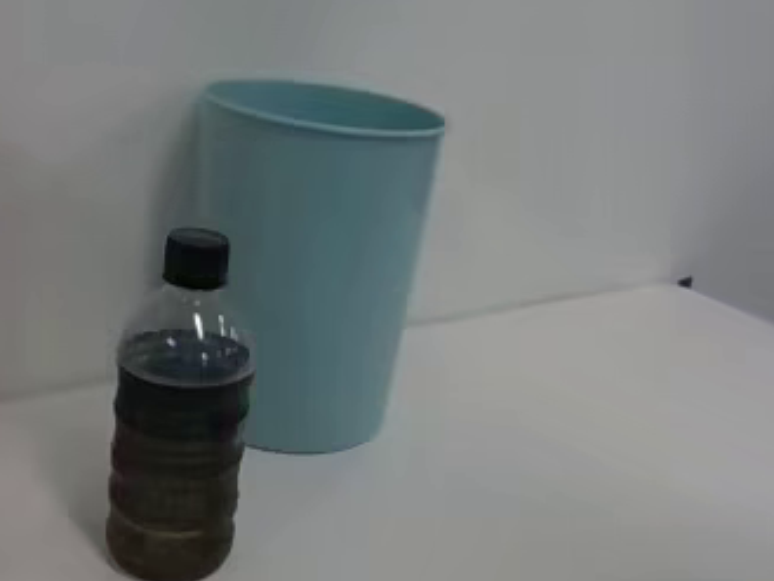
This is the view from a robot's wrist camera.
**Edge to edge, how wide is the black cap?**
Looks like 30 mm.

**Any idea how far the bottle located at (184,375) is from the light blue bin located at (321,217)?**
Best guess: 165 mm.

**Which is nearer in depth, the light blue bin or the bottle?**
Pretty sure it's the bottle.

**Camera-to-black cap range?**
That's 429 mm.

